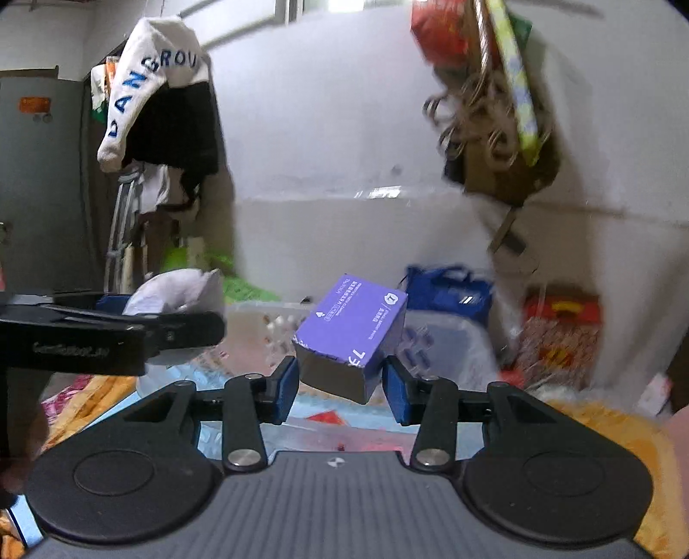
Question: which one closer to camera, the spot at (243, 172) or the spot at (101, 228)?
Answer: The spot at (243, 172)

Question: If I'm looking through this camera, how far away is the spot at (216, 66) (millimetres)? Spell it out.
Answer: One thousand six millimetres

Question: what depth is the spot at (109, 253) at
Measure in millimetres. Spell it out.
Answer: One thousand three hundred forty-four millimetres

